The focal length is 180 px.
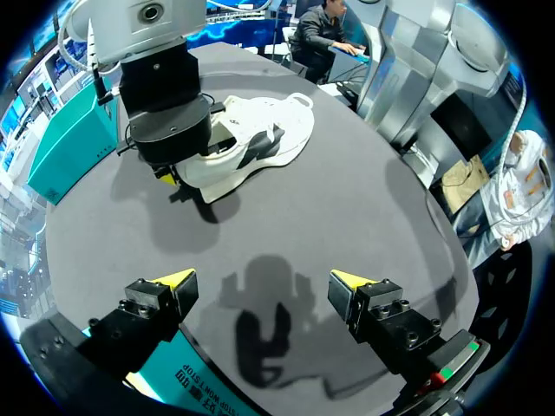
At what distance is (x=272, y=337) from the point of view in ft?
0.71

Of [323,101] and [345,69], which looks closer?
[323,101]

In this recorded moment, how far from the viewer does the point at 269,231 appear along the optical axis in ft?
0.93

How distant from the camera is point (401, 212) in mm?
323

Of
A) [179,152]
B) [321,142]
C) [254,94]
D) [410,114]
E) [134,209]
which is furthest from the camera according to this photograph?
[410,114]

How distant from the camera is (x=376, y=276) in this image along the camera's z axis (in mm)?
266

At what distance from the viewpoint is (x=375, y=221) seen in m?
0.31

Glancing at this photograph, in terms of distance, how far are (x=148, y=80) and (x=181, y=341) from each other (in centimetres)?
31.5

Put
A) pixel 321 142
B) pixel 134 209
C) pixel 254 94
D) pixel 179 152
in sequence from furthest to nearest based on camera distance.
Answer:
pixel 254 94 → pixel 321 142 → pixel 134 209 → pixel 179 152

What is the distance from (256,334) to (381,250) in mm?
256

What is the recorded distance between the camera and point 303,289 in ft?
0.83

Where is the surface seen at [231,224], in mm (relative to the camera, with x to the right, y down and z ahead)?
(-63, 26, 284)

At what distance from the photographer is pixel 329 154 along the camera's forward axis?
36.3cm

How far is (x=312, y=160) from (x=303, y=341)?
0.32 m

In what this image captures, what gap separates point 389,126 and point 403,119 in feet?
0.26

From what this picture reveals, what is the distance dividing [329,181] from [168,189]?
0.983 ft

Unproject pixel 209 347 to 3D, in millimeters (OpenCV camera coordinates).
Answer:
(-92, 207, 200)

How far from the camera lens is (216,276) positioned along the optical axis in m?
0.25

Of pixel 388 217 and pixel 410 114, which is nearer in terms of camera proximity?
pixel 388 217

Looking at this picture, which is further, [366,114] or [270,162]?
[366,114]

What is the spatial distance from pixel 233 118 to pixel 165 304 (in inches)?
9.99

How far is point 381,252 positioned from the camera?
0.28 m

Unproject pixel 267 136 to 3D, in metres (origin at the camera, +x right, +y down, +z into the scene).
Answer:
(-0.007, -0.110, 0.271)
